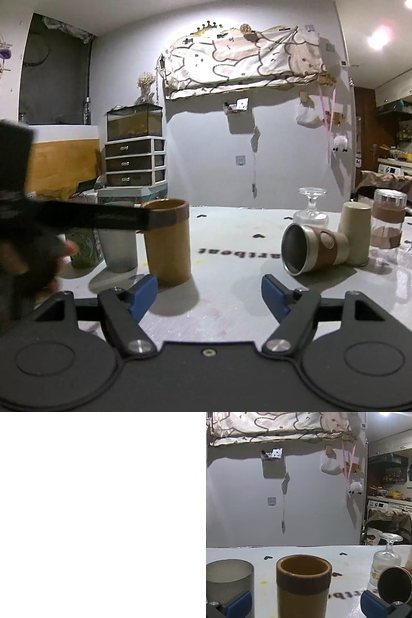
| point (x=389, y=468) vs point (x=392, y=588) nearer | point (x=392, y=588) |
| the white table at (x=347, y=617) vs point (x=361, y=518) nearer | the white table at (x=347, y=617) |
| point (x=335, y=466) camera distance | 1.30 m |
